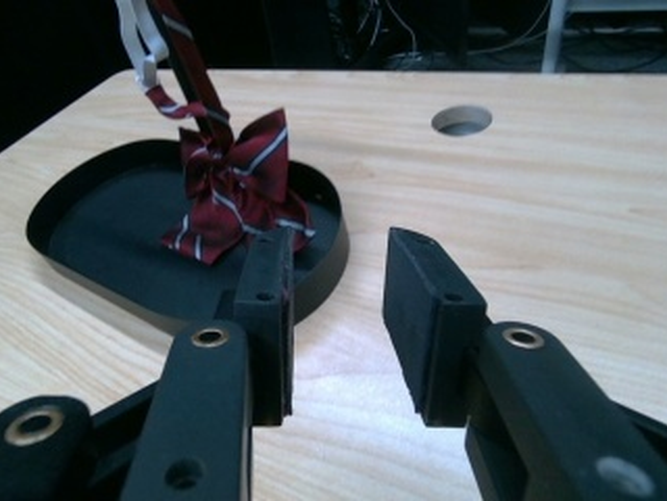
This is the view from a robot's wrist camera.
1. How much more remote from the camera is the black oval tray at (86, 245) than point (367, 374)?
Depth difference is 131 millimetres.
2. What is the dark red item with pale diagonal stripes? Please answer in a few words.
A striped bow tie
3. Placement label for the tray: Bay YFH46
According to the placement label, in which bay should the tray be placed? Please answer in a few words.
Bay YFH46
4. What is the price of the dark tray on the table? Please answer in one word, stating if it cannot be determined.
Unknown
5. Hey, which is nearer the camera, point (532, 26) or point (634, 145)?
Point (634, 145), it seems.
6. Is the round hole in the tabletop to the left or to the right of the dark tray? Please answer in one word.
Right
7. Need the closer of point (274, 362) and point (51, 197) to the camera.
Point (274, 362), I think.
